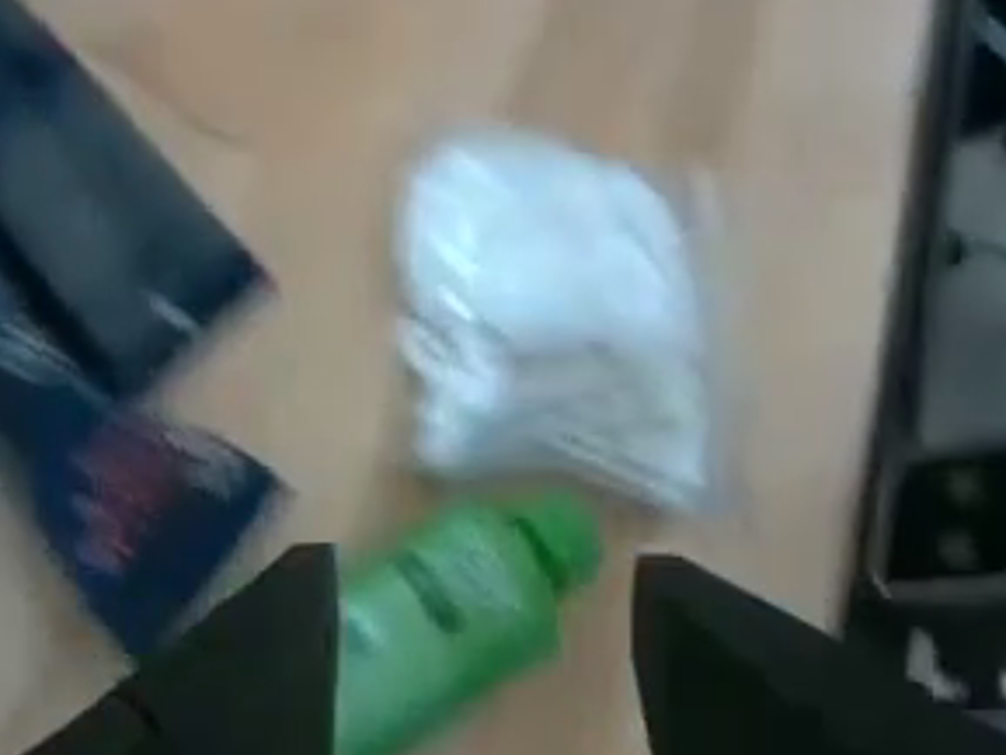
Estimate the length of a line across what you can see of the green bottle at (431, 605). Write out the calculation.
True size: about 3.2 cm
Edge pixels: (394, 551), (489, 689)
Size in pixels = sqrt((489 - 394)^2 + (689 - 551)^2) = 168 px
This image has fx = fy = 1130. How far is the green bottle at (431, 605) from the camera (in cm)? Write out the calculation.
Distance = focal length * true size / size in pixels = 1130 * 3.2 / 168 = 21.5 cm
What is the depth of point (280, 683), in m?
0.079
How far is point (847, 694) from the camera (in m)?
0.075
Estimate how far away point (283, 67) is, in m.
0.250
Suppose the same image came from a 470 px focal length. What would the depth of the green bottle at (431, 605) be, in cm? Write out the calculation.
Distance = focal length * true size / size in pixels = 470 * 3.2 / 168 = 9.0 cm
